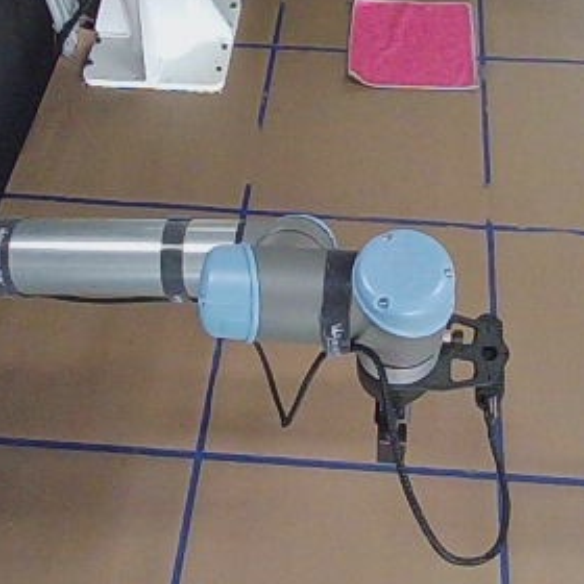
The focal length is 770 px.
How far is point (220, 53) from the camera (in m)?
1.45
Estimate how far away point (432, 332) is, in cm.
57.9
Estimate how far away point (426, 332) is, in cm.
57.3
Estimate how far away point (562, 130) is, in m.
1.35
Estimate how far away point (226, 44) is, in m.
1.46
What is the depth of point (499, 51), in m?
1.47
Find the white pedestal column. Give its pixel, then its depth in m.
(155, 26), 1.362 m
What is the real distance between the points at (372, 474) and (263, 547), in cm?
16.4
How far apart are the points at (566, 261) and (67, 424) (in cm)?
76.7
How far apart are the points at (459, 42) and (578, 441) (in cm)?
79.7
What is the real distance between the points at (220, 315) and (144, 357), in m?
0.56
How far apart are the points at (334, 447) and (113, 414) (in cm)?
30.6
